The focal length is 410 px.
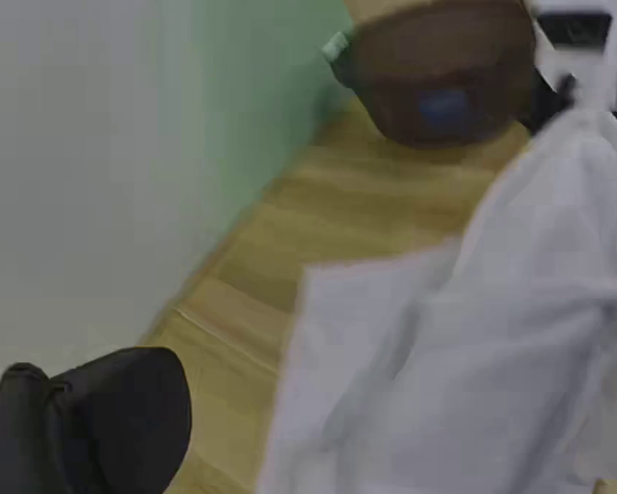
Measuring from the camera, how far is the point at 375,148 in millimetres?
754

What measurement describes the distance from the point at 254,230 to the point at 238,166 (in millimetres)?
113

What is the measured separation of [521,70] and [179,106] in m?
0.522

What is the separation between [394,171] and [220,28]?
1.251 feet

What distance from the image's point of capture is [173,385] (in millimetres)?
95

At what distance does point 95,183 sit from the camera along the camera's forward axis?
1.746ft

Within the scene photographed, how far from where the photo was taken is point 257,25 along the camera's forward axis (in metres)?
0.661

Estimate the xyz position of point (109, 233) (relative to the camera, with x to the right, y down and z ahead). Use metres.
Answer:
(-0.282, -0.007, 0.558)

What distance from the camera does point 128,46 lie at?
524 mm

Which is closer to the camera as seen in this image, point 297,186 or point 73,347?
point 73,347

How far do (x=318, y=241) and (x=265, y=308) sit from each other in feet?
0.437

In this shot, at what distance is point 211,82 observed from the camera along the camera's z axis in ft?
2.052

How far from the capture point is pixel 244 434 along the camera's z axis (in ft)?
1.492

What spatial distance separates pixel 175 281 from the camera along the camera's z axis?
63.8 centimetres

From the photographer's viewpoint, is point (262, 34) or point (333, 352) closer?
point (333, 352)

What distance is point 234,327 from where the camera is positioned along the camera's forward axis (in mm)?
581

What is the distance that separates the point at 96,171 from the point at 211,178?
0.618 feet

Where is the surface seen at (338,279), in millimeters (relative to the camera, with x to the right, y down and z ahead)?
(38, 43, 558)

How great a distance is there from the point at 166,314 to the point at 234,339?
0.453ft

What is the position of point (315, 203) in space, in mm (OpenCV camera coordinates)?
(11, -74, 711)
